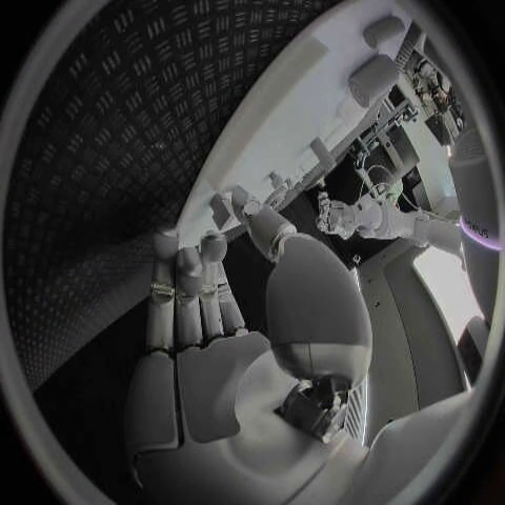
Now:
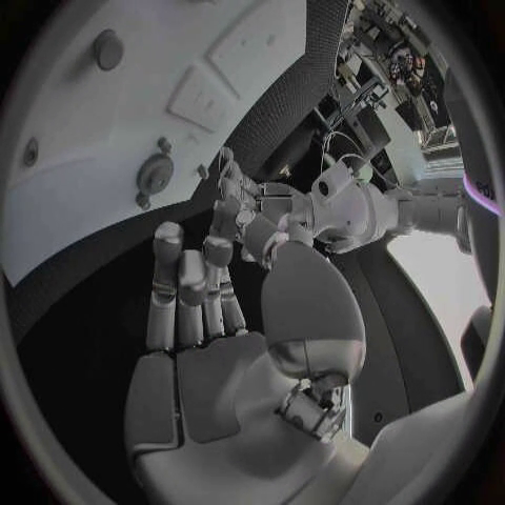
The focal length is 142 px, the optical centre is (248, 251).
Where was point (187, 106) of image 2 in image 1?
[307, 164]
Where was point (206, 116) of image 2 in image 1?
[309, 166]
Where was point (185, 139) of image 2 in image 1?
[293, 177]
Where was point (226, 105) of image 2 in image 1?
[317, 158]
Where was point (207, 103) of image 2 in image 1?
[313, 160]
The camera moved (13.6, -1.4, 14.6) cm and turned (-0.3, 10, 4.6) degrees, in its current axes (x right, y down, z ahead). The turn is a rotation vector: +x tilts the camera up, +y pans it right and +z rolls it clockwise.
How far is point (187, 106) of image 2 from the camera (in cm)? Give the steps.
In image 1: (307, 164)
Lens distortion: too large to triangulate
Depth by eye ~ 12.7 cm
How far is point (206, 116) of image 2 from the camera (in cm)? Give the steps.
In image 1: (309, 166)
Lens distortion: too large to triangulate
Depth by eye ~ 16.4 cm
